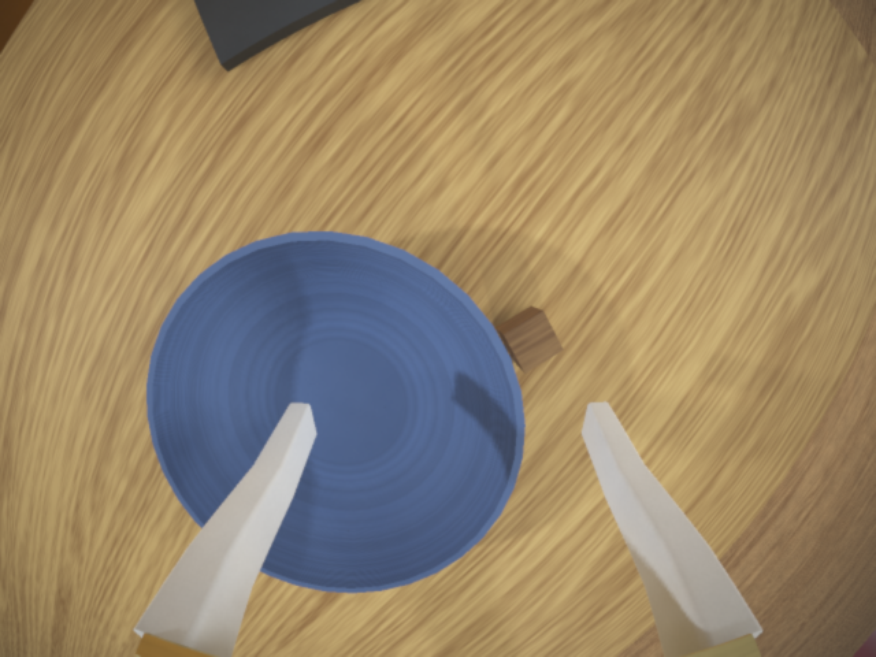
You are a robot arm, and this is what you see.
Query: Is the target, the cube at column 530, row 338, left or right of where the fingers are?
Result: That's right.
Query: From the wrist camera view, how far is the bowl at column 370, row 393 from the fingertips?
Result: Something like 6.3 cm.
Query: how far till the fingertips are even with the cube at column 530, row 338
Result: 4.6 cm from the fingertips.
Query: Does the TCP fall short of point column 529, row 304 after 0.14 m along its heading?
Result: No.
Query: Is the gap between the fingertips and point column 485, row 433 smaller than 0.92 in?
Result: No.
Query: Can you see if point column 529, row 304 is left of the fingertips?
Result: No.
